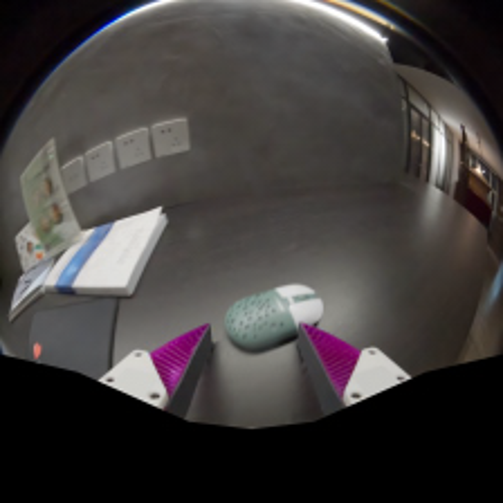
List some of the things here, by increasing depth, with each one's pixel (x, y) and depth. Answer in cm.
1. green and white computer mouse: [272, 317]; 18.6 cm
2. white book with blue stripe: [111, 259]; 27.9 cm
3. white wall socket: [99, 160]; 33.9 cm
4. white wall socket: [133, 149]; 36.6 cm
5. white wall socket: [171, 138]; 38.7 cm

